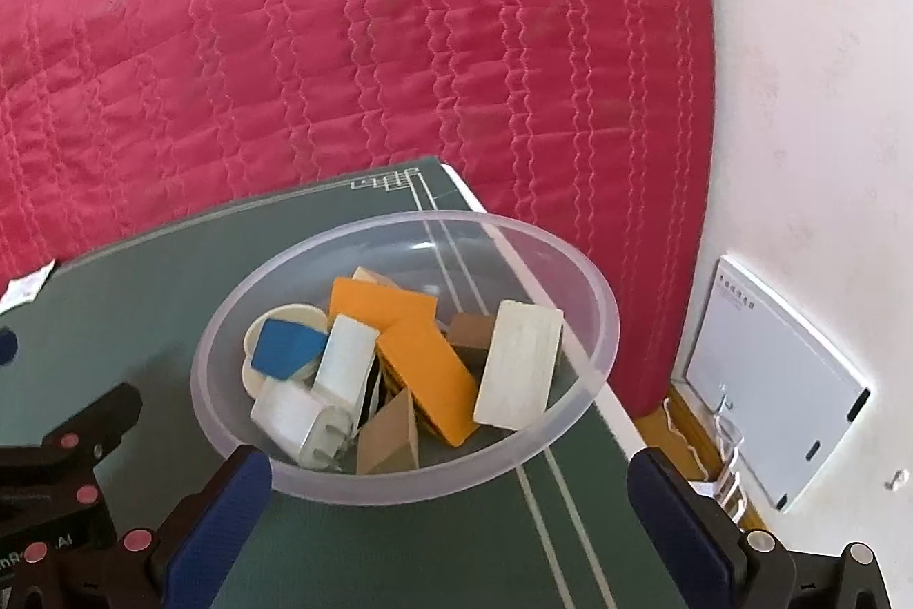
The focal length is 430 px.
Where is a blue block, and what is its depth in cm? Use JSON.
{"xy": [286, 346], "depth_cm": 19.1}
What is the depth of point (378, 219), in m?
0.304
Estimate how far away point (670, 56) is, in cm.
51.1
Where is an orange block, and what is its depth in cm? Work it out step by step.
Location: (413, 346)
Edges: (394, 323), (472, 432)
Apparent size = √((472 − 394)² + (432 − 323)²) = 134 px
Actual size ≈ 6.0 cm
Depth = focal length × actual size / apparent size = 430 × 6.0 / 134 = 19.3 cm
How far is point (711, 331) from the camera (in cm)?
77.5
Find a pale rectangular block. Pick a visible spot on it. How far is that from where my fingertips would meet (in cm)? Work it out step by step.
Where the fingertips would meet: pixel (451, 441), depth ≈ 12.9 cm
Pale rectangular block: pixel (516, 381), depth ≈ 18.1 cm
Forward = object depth − fingertip depth = 18.1 − 12.9 = 5.2 cm
Right of the fingertips ≈ 2.8 cm
Down from the fingertips ≈ -1.2 cm
Distance = √(forward² + right² + down²) = √(5.2² + 2.8² + (-1.2)²) = 6.0 cm
